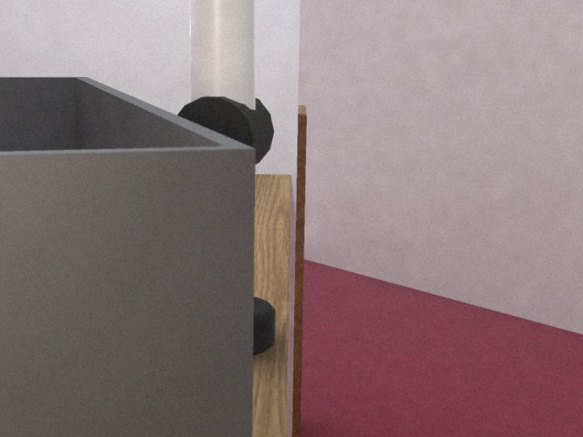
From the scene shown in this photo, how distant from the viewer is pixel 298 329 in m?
2.869

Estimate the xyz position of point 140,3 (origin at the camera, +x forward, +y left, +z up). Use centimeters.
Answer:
(191.5, 26.4, 37.7)

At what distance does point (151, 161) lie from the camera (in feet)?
1.755

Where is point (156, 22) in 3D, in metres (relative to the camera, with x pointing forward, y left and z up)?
(1.920, 0.237, 0.345)

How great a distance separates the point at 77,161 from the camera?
1.717ft

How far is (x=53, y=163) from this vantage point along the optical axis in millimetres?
520

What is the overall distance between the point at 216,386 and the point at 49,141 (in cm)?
59.1

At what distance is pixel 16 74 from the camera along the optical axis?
193.8 cm

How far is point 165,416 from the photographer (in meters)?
0.561

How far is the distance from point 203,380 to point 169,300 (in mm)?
47

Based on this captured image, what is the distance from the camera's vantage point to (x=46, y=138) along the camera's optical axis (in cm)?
109.6

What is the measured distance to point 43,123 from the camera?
1.092m

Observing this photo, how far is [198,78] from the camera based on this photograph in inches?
35.39

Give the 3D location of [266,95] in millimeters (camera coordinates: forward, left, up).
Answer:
(1944, 45, 219)

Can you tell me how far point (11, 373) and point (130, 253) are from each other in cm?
8.2

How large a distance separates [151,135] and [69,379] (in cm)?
24.1

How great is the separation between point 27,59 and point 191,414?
4.853ft

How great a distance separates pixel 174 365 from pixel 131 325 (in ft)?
0.103
